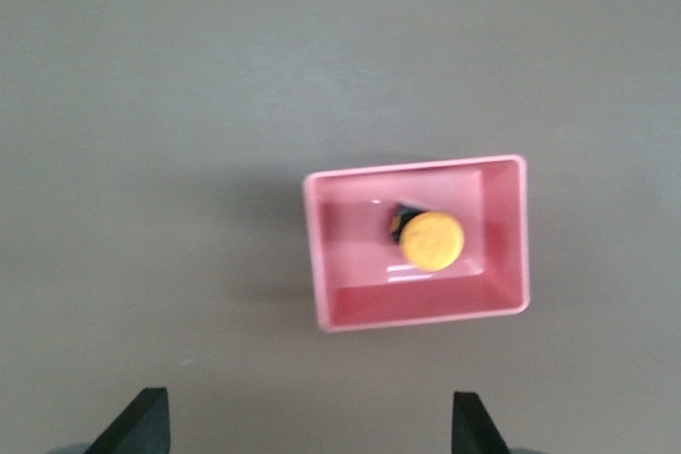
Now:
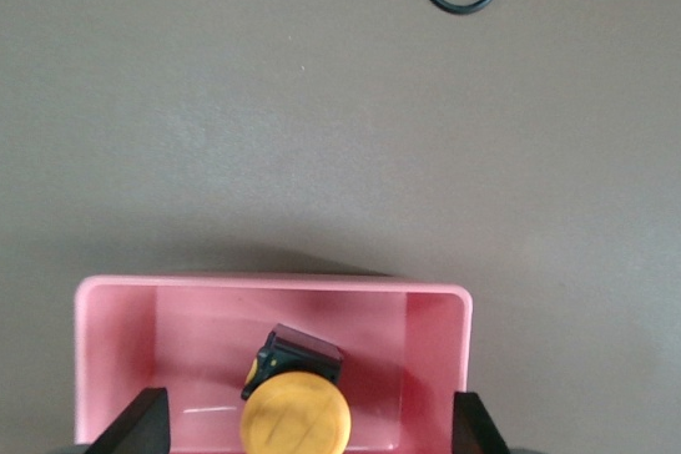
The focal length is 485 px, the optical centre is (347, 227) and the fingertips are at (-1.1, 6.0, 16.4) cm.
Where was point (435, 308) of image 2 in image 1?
[501, 173]
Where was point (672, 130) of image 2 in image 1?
[659, 36]
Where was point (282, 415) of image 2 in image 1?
[424, 234]
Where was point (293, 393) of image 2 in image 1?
[428, 222]
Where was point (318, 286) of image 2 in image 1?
[428, 164]
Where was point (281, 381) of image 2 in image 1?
[419, 217]
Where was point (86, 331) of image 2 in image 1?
[313, 204]
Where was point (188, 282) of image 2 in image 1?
[358, 171]
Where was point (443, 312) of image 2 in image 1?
[506, 174]
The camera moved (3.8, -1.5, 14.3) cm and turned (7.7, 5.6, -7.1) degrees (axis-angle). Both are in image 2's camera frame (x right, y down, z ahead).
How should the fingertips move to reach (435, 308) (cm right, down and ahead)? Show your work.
Same point in image 1: (501, 173)
Lens distortion: small
With the camera's turn undone = (501, 173) rotated by (-7.7, -5.6, 7.1) degrees = (451, 255)
Parallax in y = 255 - 308 = -53 px
Pixels from centre = 255 - 227 = 28 px
Depth = (focal length · move down - pixels from centre · move ahead) / parallax = (485 · (-1.5) - 28 · 14.3) / (-53) = (-727.5 - 400.4) / (-53) = -1127.9 / (-53) = 21.3 cm
Right of the camera = (x - centre x) · depth / focal length = (435 - 347) · 21.3 / 485 = 3.9 cm
Down from the camera = (y - centre y) · depth / focal length = (308 - 227) · 21.3 / 485 = 3.6 cm
Offset = (right, down, depth) - fingertips = (3.9, 3.6, 21.3) - (-1.1, 6.0, 16.4) = (5.0, -2.4, 4.9) cm
Between the fingers? no
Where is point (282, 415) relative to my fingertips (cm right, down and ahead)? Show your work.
Same point in image 1: (424, 234)
Lens distortion: small
With the camera's turn undone = (424, 234) rotated by (-7.7, -5.6, 7.1) degrees = (371, 306)
Parallax in y = 306 - 415 = -109 px
Pixels from centre = 306 - 227 = 79 px
Depth = (focal length · move down - pixels from centre · move ahead) / parallax = (485 · (-1.5) - 79 · 14.3) / (-109) = (-727.5 - 1129.7) / (-109) = -1857.2 / (-109) = 17.0 cm
Right of the camera = (x - centre x) · depth / focal length = (282 - 347) · 17.0 / 485 = -2.3 cm
Down from the camera = (y - centre y) · depth / focal length = (415 - 227) · 17.0 / 485 = 6.6 cm
Offset = (right, down, depth) - fingertips = (-2.3, 6.6, 17.0) - (-1.1, 6.0, 16.4) = (-1.2, 0.6, 0.6) cm
Between the fingers? maybe
